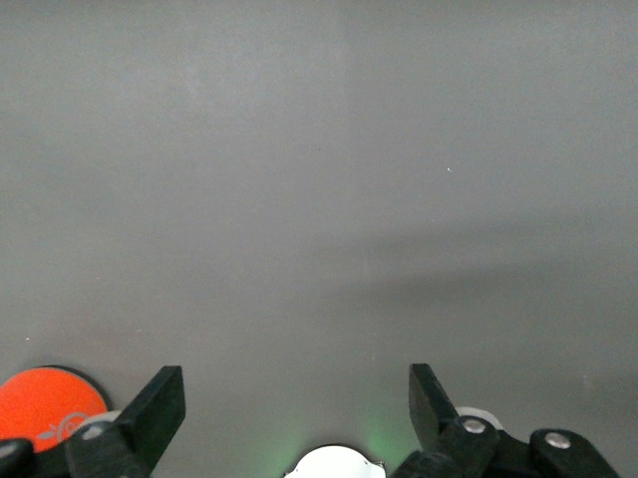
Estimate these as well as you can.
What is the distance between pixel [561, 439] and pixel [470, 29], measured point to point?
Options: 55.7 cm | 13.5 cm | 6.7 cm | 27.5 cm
55.7 cm
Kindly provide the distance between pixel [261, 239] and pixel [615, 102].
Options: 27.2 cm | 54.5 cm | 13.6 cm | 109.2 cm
54.5 cm
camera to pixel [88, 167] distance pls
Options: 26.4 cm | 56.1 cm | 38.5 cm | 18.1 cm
56.1 cm
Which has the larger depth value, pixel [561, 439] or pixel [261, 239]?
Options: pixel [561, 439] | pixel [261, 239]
pixel [261, 239]
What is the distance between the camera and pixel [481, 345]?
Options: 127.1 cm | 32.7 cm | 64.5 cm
64.5 cm
